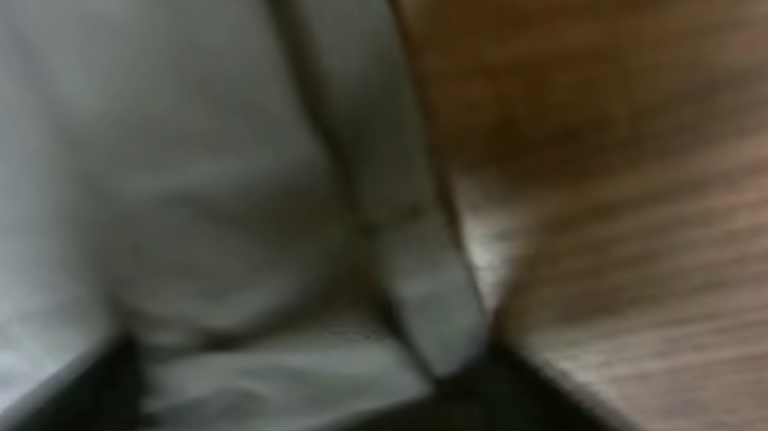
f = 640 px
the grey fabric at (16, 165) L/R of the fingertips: Left.
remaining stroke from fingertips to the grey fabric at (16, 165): 14 millimetres.
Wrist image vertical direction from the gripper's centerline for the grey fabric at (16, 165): Up.
